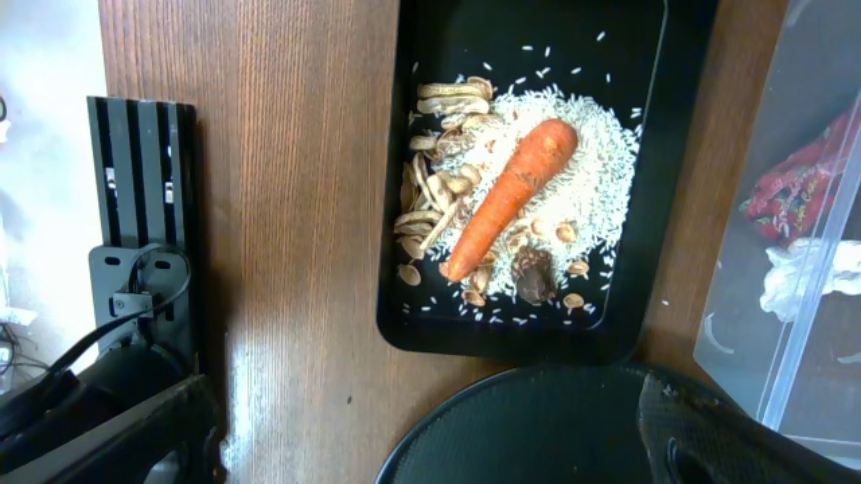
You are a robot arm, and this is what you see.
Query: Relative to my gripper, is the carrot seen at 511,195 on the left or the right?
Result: right
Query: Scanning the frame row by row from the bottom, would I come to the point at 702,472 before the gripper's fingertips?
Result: yes
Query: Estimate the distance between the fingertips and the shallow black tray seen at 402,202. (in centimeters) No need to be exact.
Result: around 24 centimeters
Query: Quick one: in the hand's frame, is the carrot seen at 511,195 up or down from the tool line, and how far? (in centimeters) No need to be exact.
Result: down 3 centimeters
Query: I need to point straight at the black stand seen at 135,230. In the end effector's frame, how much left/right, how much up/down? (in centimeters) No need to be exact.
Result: left 21 centimeters, down 5 centimeters
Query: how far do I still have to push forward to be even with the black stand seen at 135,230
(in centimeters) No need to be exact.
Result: around 21 centimeters
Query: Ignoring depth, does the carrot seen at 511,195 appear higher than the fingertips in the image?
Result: yes
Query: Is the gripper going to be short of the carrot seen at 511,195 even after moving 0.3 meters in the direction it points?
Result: no
